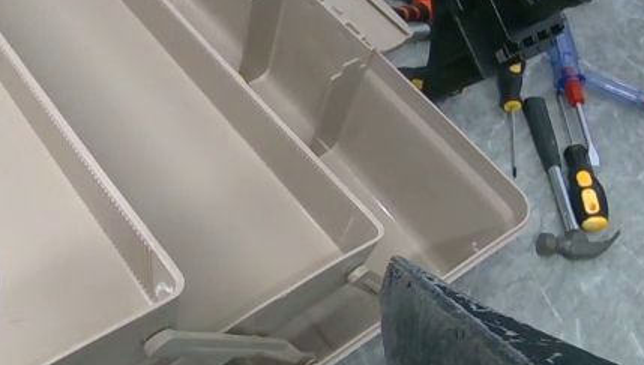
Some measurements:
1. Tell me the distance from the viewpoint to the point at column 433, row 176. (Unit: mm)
approximately 483 mm
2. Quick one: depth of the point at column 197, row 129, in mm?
approximately 395 mm
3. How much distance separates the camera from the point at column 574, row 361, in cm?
approximately 9.4 cm
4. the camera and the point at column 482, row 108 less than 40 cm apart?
nope
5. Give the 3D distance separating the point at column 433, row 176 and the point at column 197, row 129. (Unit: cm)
approximately 18.0 cm
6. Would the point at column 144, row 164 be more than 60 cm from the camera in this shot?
nope
